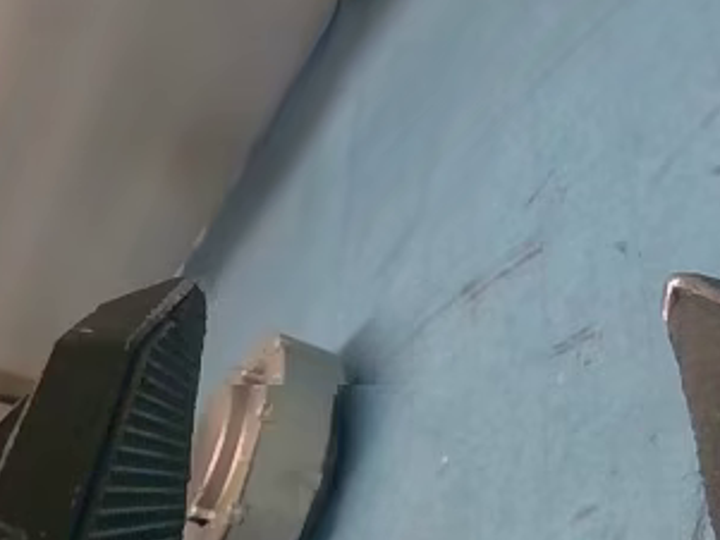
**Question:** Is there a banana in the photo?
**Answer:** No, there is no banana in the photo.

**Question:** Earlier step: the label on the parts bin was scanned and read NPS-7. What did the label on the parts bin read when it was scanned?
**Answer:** NPS-7

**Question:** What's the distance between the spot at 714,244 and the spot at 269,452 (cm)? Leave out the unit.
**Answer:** 19.7

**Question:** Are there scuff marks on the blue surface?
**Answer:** Yes, the blue surface has several dark scuff marks.

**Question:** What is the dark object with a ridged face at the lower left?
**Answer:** A gripper finger

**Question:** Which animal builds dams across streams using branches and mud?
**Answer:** A beaver

